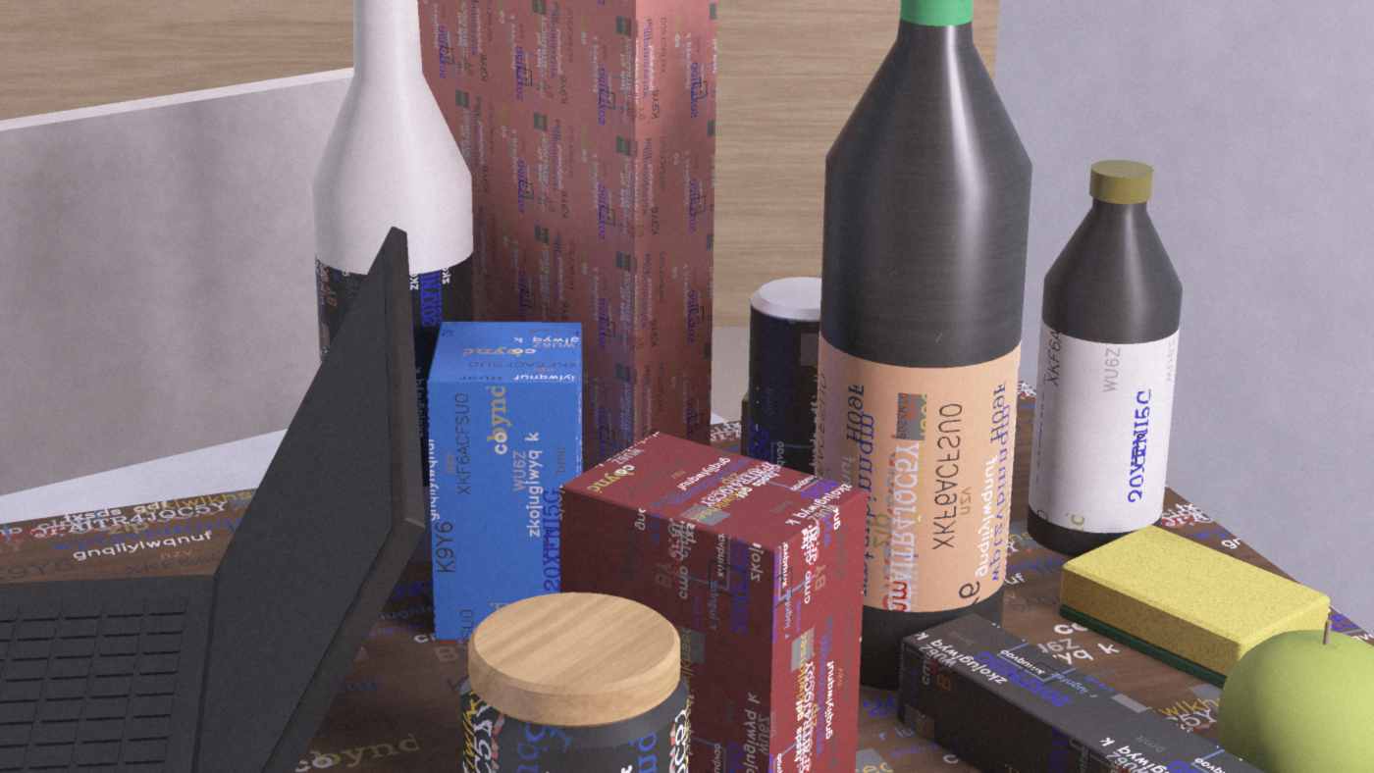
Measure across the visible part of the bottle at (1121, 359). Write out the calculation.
Actual size ≈ 6.6 cm
Edge pixels: (1038, 353), (1175, 364)
Apparent size = √((1175 − 1038)² + (364 − 353)²) = 137 px
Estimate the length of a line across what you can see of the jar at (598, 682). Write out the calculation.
Actual size ≈ 7.3 cm
Edge pixels: (463, 682), (686, 682)
Apparent size = 686 − 463 = 223 px
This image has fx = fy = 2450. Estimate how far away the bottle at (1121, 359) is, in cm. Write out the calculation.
Distance from the camera = focal length × actual size / apparent size = 2450 × 6.6 / 137 = 118.0 cm
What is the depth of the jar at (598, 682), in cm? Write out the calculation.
Distance from the camera = focal length × actual size / apparent size = 2450 × 7.3 / 223 = 80.2 cm
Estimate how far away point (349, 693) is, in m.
1.086
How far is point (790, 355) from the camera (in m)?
1.168
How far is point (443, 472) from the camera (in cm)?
110.1
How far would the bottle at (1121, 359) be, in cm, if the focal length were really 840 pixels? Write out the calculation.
Distance from the camera = focal length × actual size / apparent size = 840 × 6.6 / 137 = 40.5 cm
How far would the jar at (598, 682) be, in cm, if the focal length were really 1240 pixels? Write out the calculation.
Distance from the camera = focal length × actual size / apparent size = 1240 × 7.3 / 223 = 40.6 cm
